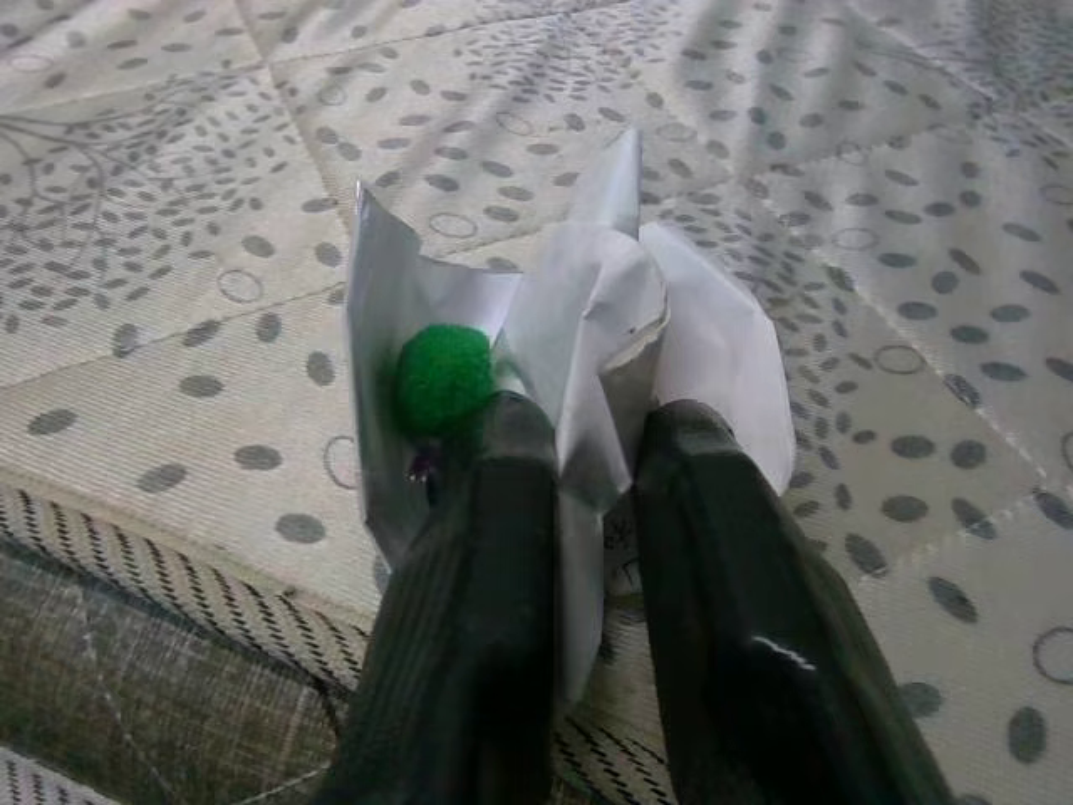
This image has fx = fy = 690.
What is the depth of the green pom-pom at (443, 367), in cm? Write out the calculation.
Physical span: about 1.8 cm
Edges: (443, 326), (443, 435)
Span in pixels = 435 - 326 = 109 px
Distance = focal length * physical span / span in pixels = 690 * 1.8 / 109 = 11.4 cm
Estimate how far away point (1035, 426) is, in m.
0.139
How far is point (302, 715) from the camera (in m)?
0.111
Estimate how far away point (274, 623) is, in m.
0.114
